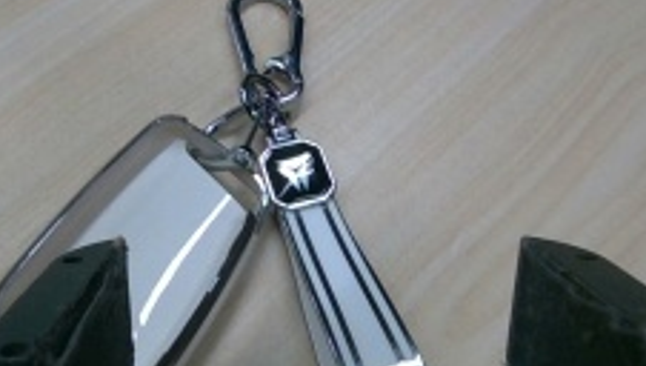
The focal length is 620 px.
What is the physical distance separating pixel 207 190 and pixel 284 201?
1.9 centimetres

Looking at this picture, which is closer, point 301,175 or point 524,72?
point 301,175

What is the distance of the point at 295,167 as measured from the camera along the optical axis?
0.497 ft

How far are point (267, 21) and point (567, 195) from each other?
0.10 metres

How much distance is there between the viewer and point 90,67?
0.17 meters

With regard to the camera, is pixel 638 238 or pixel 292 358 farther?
pixel 638 238

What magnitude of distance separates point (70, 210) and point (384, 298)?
0.232 ft

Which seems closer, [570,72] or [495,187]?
[495,187]

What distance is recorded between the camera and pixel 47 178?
15.0 cm

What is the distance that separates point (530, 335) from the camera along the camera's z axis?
9.4cm

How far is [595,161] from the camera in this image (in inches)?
6.83

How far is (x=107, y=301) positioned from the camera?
0.271 feet

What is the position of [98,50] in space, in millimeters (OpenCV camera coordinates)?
(-63, -37, 171)

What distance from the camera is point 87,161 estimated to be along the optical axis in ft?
0.51

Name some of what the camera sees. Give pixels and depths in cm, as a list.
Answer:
- car key fob [155,247]: 13.1 cm
- carabiner clip [267,24]: 18.3 cm

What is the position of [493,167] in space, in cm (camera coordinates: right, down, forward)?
(4.4, -0.4, 16.8)

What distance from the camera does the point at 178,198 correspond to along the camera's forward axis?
137mm

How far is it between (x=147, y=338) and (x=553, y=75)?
0.445ft
